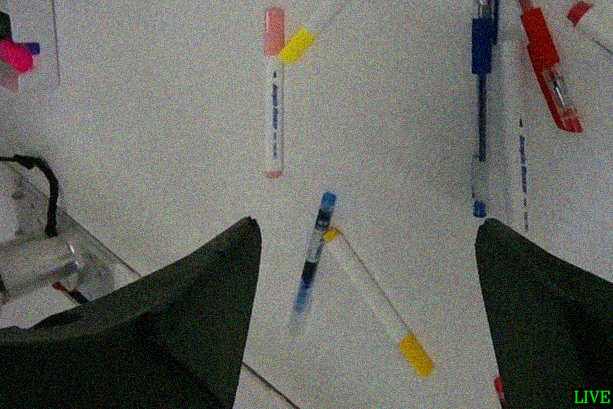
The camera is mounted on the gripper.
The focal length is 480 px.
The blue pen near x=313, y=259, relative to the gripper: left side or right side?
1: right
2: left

2

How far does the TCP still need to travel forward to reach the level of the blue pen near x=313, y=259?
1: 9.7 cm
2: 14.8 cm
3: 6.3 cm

1

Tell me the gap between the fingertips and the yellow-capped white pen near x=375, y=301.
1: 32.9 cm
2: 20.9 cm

2

